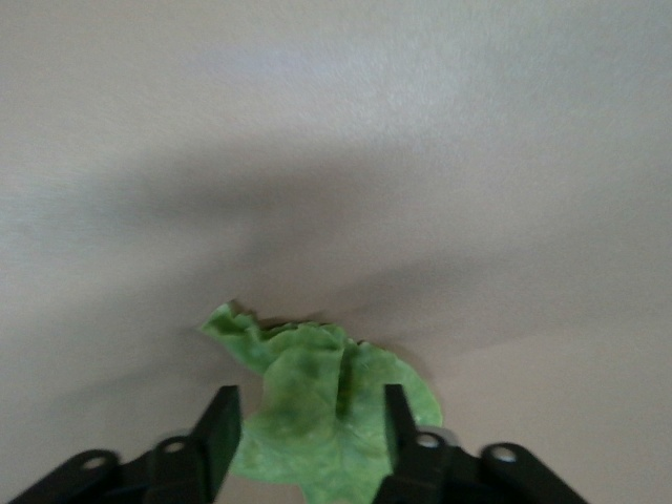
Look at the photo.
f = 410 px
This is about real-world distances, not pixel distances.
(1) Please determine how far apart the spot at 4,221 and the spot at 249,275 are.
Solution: about 10 cm
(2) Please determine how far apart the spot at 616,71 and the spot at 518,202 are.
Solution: about 6 cm
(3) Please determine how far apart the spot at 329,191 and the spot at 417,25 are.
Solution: about 7 cm
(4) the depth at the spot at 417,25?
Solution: about 15 cm
